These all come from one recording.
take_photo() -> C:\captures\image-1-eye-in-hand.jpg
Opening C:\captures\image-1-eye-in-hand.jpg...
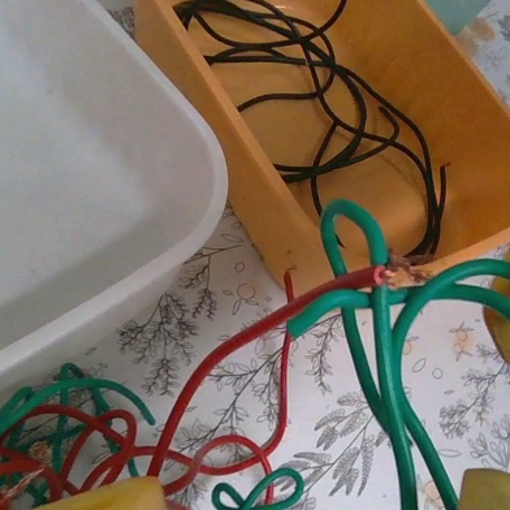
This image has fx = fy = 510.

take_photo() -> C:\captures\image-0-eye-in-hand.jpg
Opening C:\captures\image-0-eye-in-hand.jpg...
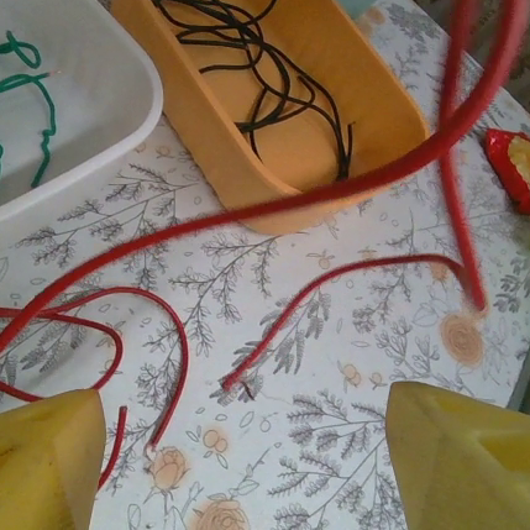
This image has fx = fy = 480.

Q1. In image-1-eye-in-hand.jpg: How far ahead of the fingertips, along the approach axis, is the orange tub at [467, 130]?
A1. about 249 millimetres

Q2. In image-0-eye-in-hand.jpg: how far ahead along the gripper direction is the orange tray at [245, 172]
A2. about 190 millimetres

